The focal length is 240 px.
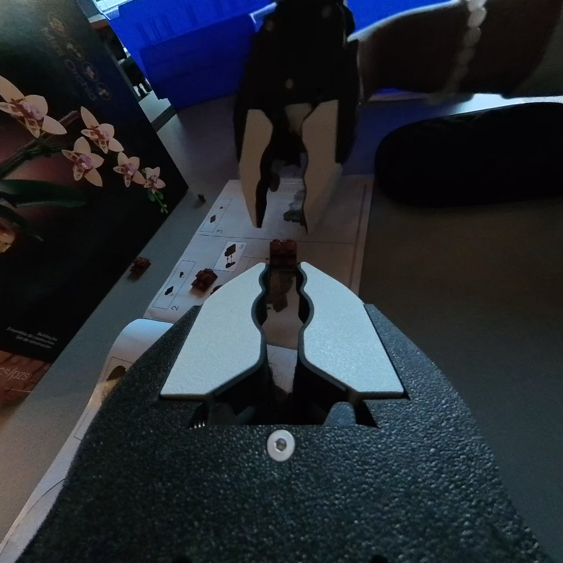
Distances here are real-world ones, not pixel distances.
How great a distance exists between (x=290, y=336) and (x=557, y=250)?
0.641 feet

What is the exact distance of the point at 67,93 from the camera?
0.183 metres

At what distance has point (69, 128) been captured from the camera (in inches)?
7.35

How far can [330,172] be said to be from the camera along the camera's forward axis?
0.566 feet

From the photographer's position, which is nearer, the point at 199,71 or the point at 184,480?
the point at 184,480

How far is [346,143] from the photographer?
0.542 feet

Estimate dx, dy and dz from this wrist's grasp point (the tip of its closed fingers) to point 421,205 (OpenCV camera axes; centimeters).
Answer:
(12.5, -5.9, 6.7)

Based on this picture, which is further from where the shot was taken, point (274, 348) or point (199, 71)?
point (199, 71)

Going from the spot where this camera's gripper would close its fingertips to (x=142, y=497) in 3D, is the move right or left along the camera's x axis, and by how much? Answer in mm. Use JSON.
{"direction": "left", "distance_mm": 26}

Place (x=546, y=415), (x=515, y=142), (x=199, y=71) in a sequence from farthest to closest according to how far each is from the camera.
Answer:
(x=199, y=71), (x=515, y=142), (x=546, y=415)

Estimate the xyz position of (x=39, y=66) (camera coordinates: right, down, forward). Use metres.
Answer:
(-0.171, -0.151, 0.167)

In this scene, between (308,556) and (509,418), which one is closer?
(308,556)

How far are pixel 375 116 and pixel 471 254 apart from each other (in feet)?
0.818

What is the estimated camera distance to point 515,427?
4.66 inches

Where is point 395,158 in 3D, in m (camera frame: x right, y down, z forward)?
(0.113, -0.122, 0.235)

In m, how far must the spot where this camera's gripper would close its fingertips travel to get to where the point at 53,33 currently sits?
0.238

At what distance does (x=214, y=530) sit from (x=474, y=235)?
0.231 metres

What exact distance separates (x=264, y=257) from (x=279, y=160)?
94mm

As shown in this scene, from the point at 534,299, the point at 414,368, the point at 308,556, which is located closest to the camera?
the point at 308,556

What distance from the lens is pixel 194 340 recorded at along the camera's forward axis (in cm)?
8.0

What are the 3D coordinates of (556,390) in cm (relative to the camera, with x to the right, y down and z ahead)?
(14.3, 5.7, 12.3)

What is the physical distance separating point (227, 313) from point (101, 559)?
0.063m

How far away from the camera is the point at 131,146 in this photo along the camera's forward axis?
23.5 centimetres

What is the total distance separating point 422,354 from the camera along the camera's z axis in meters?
0.073

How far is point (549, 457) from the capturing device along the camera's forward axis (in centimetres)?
11.0

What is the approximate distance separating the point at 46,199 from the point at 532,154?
38.8 cm

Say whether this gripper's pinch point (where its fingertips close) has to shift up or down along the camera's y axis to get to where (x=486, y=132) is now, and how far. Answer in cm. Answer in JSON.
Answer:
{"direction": "up", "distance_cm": 13.1}
